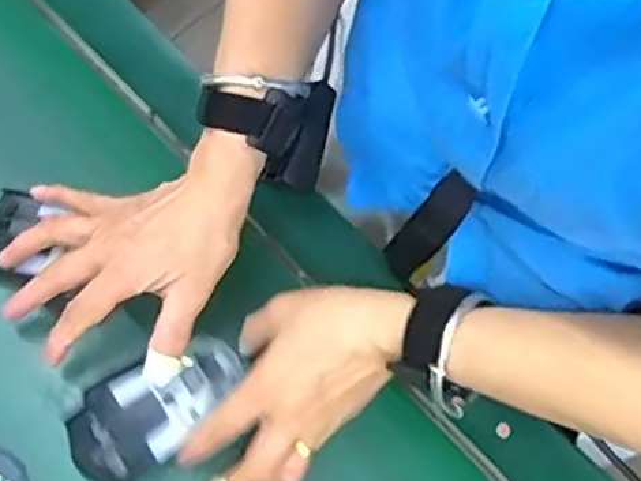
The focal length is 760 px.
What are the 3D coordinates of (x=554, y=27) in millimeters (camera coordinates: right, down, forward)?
(65, -60, 224)

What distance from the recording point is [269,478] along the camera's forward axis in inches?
17.18

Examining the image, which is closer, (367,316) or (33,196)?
(367,316)

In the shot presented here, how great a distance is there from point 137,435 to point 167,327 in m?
0.088

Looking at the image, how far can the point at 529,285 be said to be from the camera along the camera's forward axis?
0.393 m

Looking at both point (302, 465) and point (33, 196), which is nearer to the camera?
point (302, 465)

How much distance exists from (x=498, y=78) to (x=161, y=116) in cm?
35.3

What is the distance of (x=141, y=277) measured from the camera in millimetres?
427

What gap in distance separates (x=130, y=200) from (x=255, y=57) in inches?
4.80

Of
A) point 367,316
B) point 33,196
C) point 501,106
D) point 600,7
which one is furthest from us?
point 33,196

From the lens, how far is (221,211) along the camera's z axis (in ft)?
1.414

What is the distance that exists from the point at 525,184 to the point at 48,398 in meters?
0.336

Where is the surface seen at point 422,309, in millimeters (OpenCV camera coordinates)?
(51, 36, 400)

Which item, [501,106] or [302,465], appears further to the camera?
[302,465]

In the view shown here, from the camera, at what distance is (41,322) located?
0.510m

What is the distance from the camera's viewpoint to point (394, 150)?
426 mm

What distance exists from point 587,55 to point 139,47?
1.358ft

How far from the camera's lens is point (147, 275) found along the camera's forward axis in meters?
0.426

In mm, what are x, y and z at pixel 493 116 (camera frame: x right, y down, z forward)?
(56, -41, 262)

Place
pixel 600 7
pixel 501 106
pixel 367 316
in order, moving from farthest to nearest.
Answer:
pixel 367 316 > pixel 501 106 > pixel 600 7

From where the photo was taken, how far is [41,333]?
1.665 feet

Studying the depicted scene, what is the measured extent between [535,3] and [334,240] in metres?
0.306

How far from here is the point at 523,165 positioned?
0.875 feet
